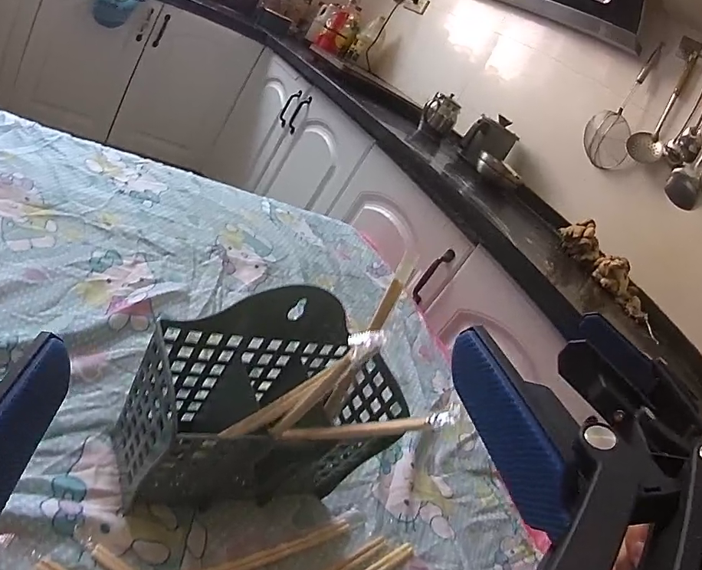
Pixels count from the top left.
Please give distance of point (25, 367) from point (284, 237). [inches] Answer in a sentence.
The Euclidean distance from point (25, 367) to point (284, 237) measures 24 in.

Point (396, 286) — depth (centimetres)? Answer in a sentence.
Seen from the camera, point (396, 286) lies at a depth of 36 cm.

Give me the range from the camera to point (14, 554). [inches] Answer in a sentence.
Along the camera's viewing axis, point (14, 554) is 7 in out.

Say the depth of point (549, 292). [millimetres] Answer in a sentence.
In this image, the depth of point (549, 292) is roughly 660 mm.

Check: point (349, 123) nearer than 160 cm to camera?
yes

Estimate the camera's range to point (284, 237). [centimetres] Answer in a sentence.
Point (284, 237) is at a depth of 68 cm.

